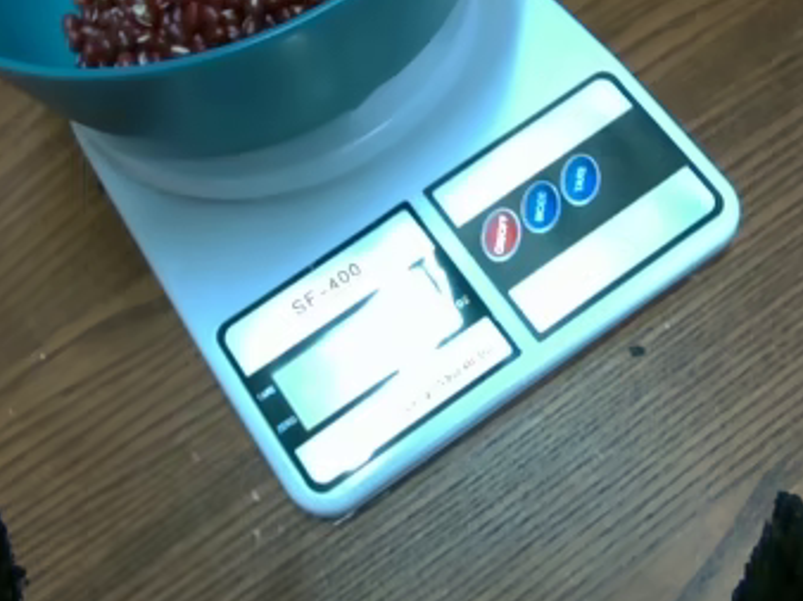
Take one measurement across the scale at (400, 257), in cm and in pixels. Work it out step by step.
True span ≈ 15.1 cm
Opposite edges: (191, 331), (625, 71)
Span in pixels = √((625 - 191)² + (331 - 71)²) = 506 px
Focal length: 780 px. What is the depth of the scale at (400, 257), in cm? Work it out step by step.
Depth = focal length × true span / span in pixels = 780 × 15.1 / 506 = 23.3 cm
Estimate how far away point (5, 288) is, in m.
0.263
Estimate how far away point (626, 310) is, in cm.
21.5
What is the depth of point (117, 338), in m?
0.250
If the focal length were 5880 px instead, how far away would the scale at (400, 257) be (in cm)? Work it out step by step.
Depth = focal length × true span / span in pixels = 5880 × 15.1 / 506 = 175.5 cm
